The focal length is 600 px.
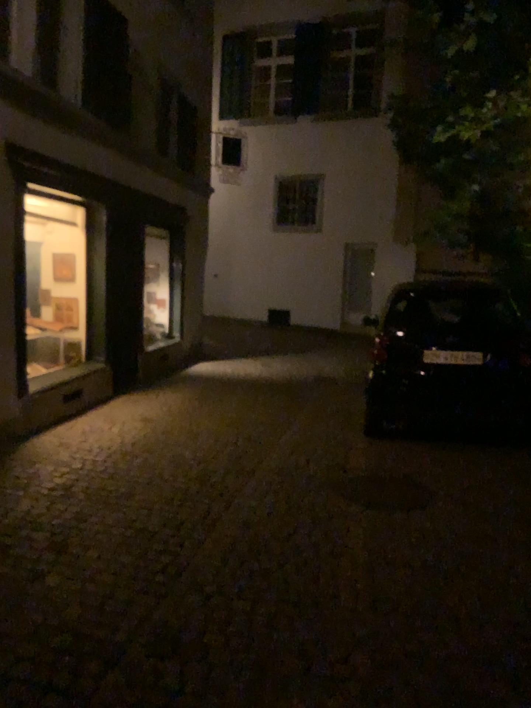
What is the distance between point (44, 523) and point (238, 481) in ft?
4.82

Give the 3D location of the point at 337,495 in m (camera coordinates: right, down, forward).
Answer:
(0.52, 1.07, 4.28)

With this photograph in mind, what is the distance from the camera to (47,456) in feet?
15.5

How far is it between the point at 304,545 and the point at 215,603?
0.79m

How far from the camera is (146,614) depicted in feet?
8.94

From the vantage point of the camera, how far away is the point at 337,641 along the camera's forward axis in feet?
8.36

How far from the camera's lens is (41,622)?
2613 millimetres

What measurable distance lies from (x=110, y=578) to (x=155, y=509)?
902mm

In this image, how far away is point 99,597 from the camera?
2826 millimetres

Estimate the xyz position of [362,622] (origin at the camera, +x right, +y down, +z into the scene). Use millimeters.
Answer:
(443, 1248, 2695)

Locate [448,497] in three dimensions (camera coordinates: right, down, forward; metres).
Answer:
(1.30, 1.07, 4.22)

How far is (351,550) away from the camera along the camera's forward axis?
3402 millimetres

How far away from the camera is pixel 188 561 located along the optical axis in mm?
3234

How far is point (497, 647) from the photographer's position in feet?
8.20

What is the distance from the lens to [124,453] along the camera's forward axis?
194 inches
